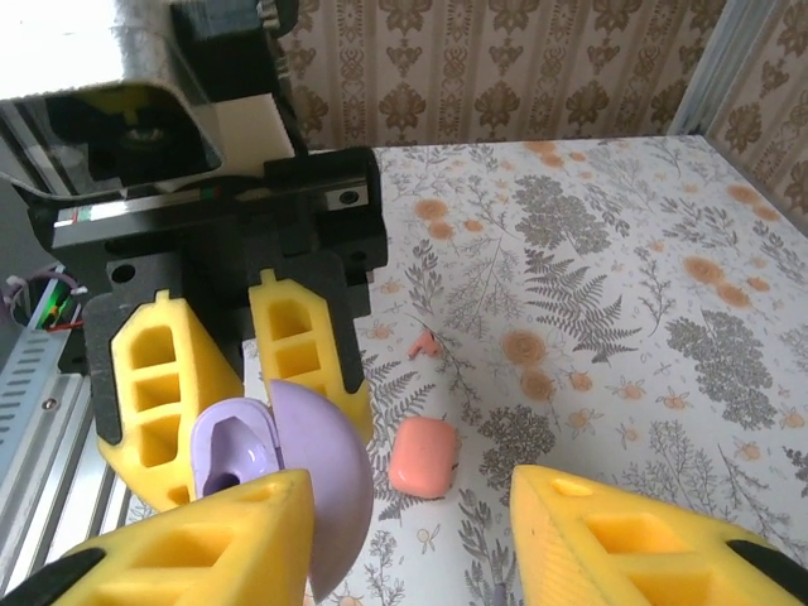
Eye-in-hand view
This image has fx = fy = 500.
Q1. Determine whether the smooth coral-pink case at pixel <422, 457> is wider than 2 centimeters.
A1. yes

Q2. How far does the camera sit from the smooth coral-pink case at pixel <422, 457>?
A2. about 35 centimeters

